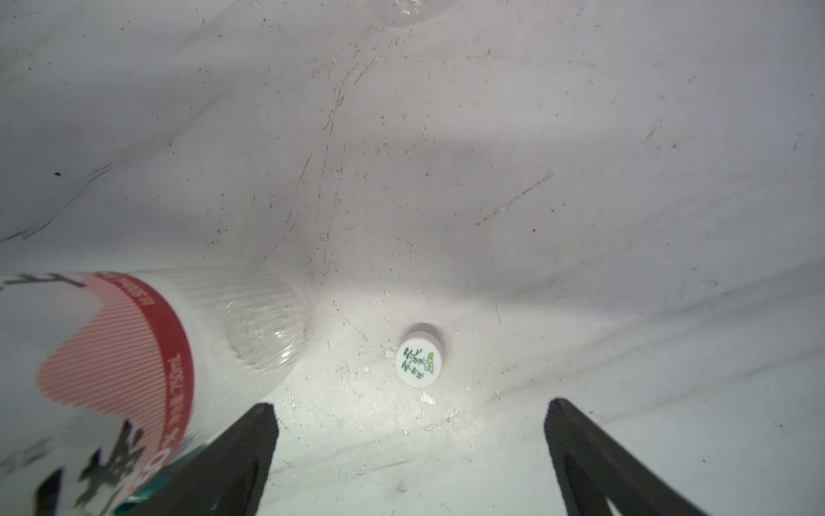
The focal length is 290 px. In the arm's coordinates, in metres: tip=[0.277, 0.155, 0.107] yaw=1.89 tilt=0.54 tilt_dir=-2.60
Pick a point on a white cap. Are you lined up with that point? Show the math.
White cap: at (419, 362)
Going straight down, the gripper lands at: (427, 351)
Gap right in the picture ≈ -0.004 m
Gap up in the picture ≈ -0.007 m
Picture right, in the arm's axes = (cos(yaw), sin(yaw)) = (cos(1.89), sin(1.89)) = (-0.314, 0.949)
Picture up, in the arm's axes = (-sin(yaw), cos(yaw)) = (-0.949, -0.314)
Move = gap right · picture right + gap up · picture up = -0.004 · (-0.314, 0.949) + (-0.007) · (-0.949, -0.314) = (0.008, -0.002) m
Target = tip + move = (0.277, 0.155) + (0.008, -0.002) = (0.285, 0.153) m
Distance to move = √(0.008² + (-0.002)²) = 0.008 m
Lined up (within 0.02 m)? 0.008 < 0.02, so yes
